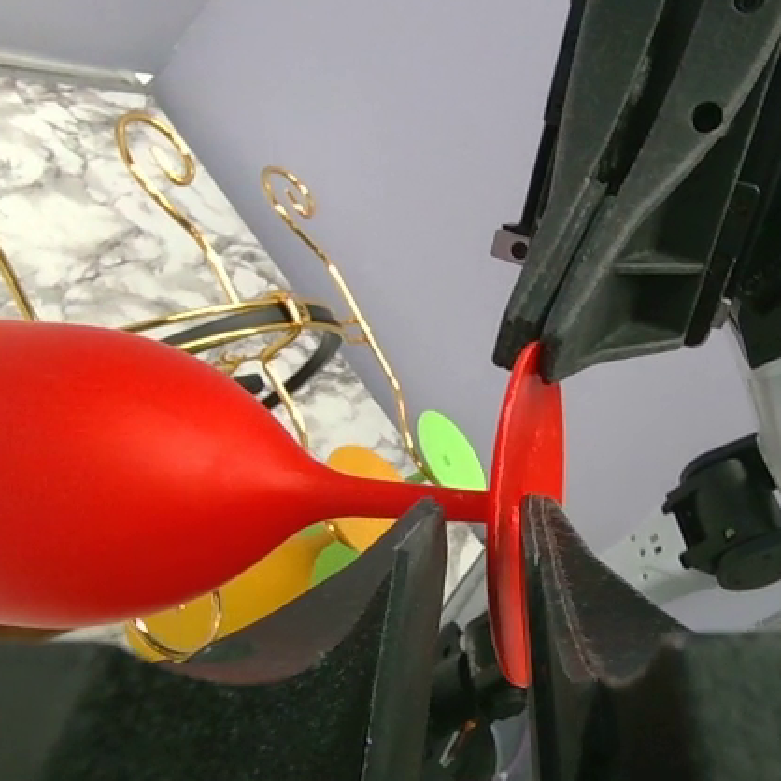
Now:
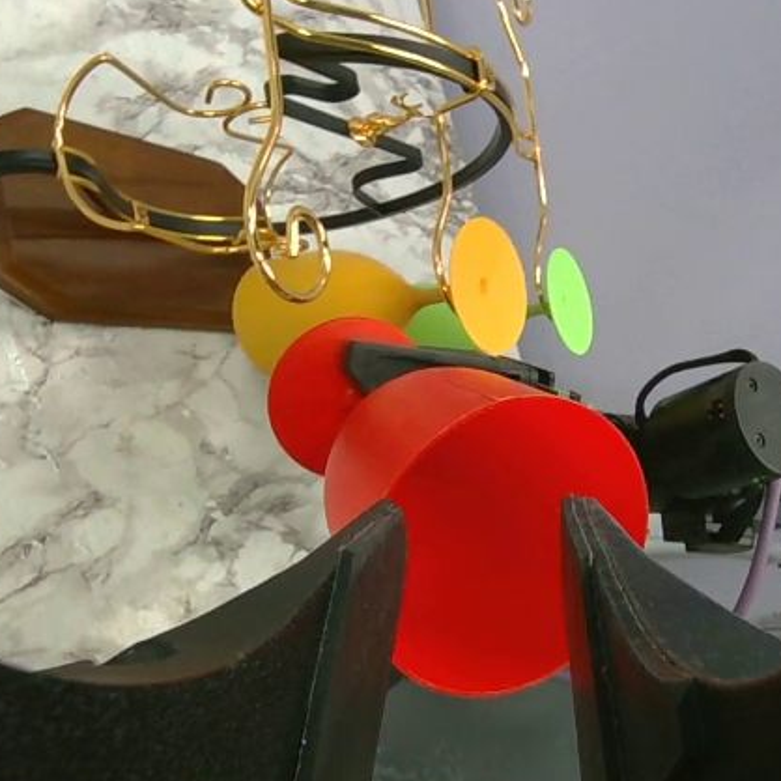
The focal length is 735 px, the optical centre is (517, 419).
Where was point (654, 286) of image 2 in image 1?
hidden
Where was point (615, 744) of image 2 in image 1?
on the gripper
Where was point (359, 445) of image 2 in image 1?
moved
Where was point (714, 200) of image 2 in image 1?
hidden
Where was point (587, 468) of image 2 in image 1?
moved
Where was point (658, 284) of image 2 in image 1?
hidden
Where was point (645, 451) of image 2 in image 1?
hidden
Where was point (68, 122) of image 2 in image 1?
out of view
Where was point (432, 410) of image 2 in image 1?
moved
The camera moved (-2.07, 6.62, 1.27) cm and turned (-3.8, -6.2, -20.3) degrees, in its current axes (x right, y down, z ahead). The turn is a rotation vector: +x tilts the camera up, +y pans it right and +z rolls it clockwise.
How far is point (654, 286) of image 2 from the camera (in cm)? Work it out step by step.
Same point in image 1: hidden, so can't triangulate
Depth ≈ 88.6 cm
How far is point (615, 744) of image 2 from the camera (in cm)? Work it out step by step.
Same point in image 1: it moves with the camera, so can't triangulate
Depth ≈ 7.8 cm
